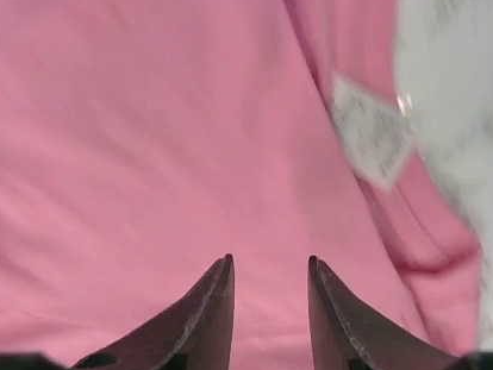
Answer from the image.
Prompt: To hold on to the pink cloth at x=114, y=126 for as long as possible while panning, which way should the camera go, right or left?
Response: left

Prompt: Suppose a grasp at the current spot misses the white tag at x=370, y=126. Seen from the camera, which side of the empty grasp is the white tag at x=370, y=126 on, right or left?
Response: right

